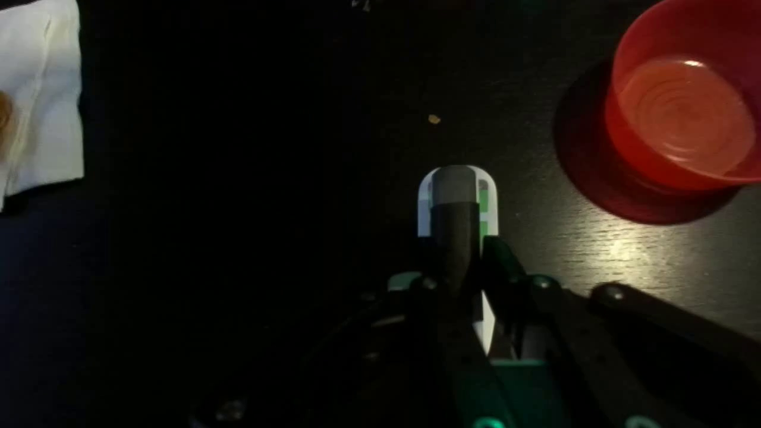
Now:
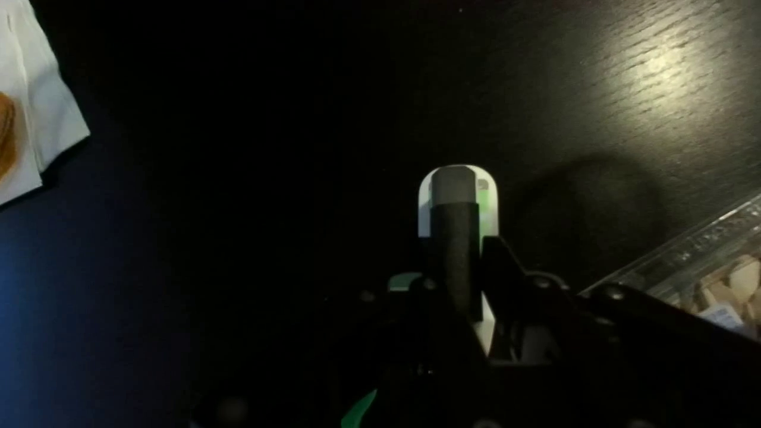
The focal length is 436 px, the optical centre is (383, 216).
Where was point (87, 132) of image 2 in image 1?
[80, 172]
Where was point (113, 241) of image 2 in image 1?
[55, 306]
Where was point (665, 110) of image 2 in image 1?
hidden
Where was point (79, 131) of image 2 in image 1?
[71, 171]
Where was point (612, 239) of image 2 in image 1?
out of view
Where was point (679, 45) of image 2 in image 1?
hidden
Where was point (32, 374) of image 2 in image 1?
out of view
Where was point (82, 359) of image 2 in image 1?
out of view
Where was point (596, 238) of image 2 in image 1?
out of view
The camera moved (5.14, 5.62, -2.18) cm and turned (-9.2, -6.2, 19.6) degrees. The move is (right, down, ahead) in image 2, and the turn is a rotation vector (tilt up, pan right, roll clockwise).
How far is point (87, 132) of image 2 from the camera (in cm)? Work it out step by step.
Match in image 1: (80, 172)
Lens distortion: small
With the camera's turn undone = (80, 172) rotated by (9.2, 6.2, -19.6) degrees = (133, 198)
Shift in y = 198 − 132 = 66 px
Pixels from centre = 198 − 216 = -18 px
Depth = (focal length × move down − pixels from centre × move ahead) ÷ shift = (436 × 5.62 − (-18) × (-2.18)) ÷ 66 = (2450.32 − 39.24) ÷ 66 = 2411.08 ÷ 66 = 36.5 cm
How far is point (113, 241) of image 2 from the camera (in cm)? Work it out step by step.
Match in image 1: (55, 306)
Lens distortion: small
With the camera's turn undone = (55, 306) rotated by (9.2, 6.2, -19.6) degrees = (165, 319)
Shift in y = 319 − 241 = 78 px
Pixels from centre = 319 − 216 = 103 px
Depth = (focal length × move down − pixels from centre × move ahead) ÷ shift = (436 × 5.62 − 103 × (-2.18)) ÷ 78 = (2450.32 − (-224.54)) ÷ 78 = 2674.86 ÷ 78 = 34.3 cm
